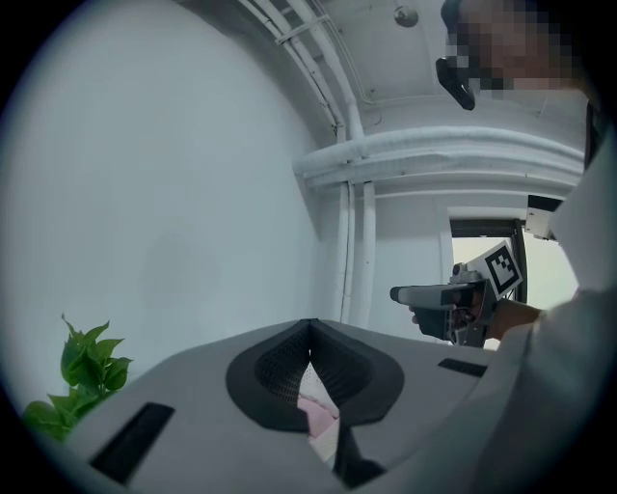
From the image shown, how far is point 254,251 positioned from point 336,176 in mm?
857

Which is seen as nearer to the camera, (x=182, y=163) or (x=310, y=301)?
(x=182, y=163)

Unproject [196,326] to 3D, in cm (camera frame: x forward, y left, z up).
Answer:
(48.0, 47.6, -33.4)

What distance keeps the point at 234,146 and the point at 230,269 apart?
2.116ft

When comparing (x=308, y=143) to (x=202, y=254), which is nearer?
(x=202, y=254)

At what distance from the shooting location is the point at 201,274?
52.4 cm

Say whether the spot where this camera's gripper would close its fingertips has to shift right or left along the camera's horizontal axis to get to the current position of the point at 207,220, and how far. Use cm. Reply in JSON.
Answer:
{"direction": "left", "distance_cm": 44.5}

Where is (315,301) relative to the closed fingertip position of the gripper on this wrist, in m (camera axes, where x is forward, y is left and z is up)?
(1.205, -0.057, -0.452)

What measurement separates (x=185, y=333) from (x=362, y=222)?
4.272 feet

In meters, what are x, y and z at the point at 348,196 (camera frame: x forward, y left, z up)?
(1.145, -0.329, 0.426)

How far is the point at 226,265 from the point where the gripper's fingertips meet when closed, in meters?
0.65

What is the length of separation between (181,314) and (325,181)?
127.3cm

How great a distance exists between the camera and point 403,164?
839 mm

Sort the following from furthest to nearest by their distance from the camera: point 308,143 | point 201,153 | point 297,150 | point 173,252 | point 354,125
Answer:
point 308,143 → point 297,150 → point 354,125 → point 201,153 → point 173,252

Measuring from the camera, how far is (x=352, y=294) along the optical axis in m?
1.04

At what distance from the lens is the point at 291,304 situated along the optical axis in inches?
41.23

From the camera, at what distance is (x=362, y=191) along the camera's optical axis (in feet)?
3.88

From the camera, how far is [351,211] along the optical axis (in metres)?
1.11

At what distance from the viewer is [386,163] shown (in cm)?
89.0

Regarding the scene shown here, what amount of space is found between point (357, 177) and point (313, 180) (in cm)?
36.9

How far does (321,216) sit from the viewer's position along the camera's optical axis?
147.4cm

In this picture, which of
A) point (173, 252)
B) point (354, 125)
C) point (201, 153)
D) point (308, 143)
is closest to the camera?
point (173, 252)

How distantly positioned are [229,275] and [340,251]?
0.76m

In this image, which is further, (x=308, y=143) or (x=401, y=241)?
(x=308, y=143)

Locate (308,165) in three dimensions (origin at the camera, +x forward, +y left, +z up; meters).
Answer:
(1.014, -0.002, 0.623)

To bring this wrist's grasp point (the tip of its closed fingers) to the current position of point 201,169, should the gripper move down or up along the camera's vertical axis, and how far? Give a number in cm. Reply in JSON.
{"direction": "up", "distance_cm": 39.6}

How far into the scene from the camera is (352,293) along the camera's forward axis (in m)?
1.04
